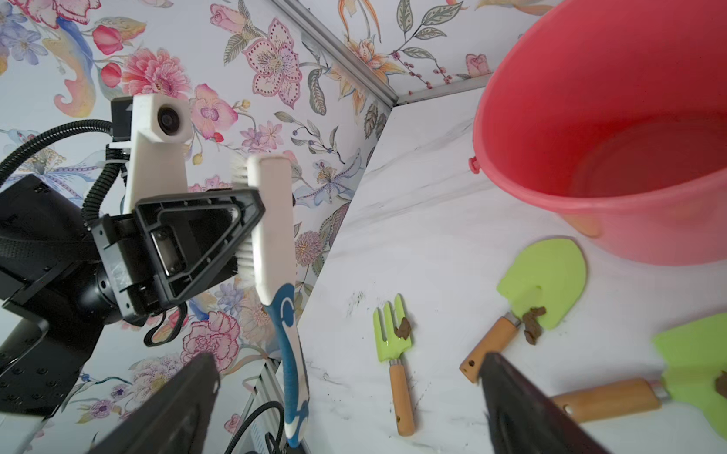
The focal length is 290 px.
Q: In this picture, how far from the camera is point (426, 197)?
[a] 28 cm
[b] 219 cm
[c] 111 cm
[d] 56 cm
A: [d] 56 cm
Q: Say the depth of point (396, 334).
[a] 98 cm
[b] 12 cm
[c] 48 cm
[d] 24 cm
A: [c] 48 cm
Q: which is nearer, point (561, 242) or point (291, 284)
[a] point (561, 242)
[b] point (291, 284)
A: [b] point (291, 284)
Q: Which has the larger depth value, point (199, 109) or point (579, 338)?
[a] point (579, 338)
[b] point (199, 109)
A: [b] point (199, 109)
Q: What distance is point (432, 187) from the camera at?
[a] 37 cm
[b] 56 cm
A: [b] 56 cm
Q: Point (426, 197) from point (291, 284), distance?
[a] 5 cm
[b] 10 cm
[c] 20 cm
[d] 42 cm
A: [d] 42 cm
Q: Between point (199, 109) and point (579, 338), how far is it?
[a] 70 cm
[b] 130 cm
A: [a] 70 cm
